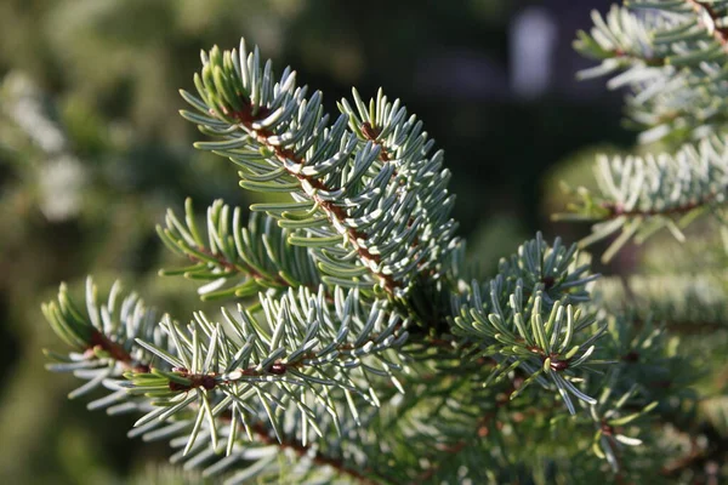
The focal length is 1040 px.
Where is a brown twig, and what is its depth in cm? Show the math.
Pixel: (312, 194)
Endpoints: (242, 100), (397, 286)
Span in the image = √((397 - 242)² + (286 - 100)²) = 242 px
True span ≈ 6.8 cm
Depth = focal length × true span / span in the image = 1040 × 6.8 / 242 = 29.2 cm
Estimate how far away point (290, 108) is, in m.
0.273
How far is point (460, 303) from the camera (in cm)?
32.3
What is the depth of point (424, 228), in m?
0.322
